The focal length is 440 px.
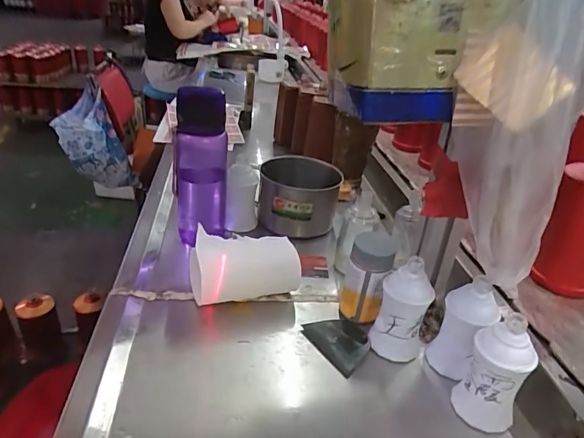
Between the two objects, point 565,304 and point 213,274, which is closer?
point 213,274

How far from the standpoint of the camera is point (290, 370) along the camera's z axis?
472 millimetres

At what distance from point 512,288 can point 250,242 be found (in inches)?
12.84

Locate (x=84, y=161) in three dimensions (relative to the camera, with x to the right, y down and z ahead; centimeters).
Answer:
(-58.4, -16.1, 124.1)

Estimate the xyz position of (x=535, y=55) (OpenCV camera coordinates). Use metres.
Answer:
(0.188, -0.126, 0.335)

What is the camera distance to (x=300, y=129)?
3.669 ft

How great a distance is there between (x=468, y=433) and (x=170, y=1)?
2.063 metres

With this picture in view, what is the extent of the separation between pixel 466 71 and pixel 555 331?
0.351 metres

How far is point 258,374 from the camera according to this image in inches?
18.16

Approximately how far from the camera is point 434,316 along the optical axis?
0.559m

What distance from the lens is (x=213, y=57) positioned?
2.097 m

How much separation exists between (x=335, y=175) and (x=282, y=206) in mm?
140

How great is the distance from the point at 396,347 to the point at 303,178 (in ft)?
1.324

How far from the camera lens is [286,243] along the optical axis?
22.99 inches

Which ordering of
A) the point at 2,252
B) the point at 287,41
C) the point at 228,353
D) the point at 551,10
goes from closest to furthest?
the point at 551,10, the point at 228,353, the point at 2,252, the point at 287,41

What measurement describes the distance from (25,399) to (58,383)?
2.07 inches

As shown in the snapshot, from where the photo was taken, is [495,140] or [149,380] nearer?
[495,140]

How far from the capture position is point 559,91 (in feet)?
1.150

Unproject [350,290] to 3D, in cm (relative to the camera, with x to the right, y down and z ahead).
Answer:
(7.0, 8.6, 52.8)

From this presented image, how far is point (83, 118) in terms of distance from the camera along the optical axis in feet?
4.050

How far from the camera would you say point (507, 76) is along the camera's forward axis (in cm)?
36.2

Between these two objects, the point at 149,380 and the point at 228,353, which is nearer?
the point at 149,380

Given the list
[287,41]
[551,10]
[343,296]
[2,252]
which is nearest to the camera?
[551,10]
